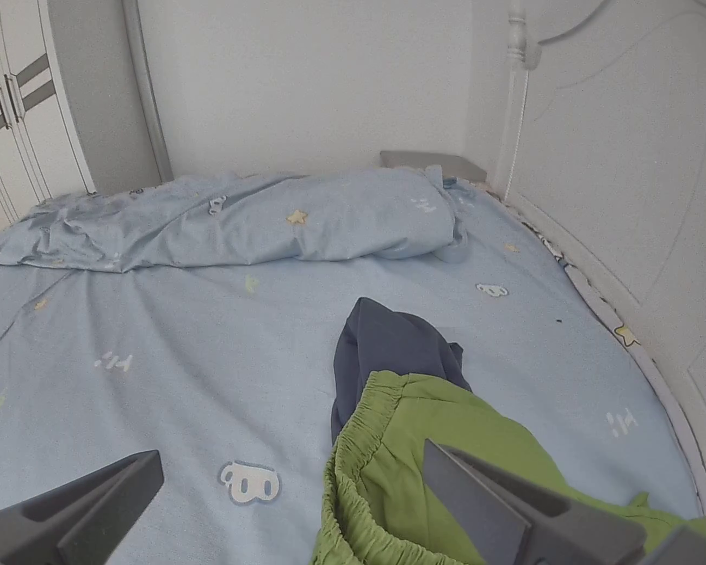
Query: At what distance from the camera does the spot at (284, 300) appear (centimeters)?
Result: 37.8 cm
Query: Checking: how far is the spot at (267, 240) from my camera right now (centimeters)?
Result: 44.9 cm
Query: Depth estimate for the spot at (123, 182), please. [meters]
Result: 1.011 m
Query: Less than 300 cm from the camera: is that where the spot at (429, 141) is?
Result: yes
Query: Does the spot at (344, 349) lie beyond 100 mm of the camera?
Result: yes
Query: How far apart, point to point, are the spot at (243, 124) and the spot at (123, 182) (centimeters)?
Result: 64.5 cm
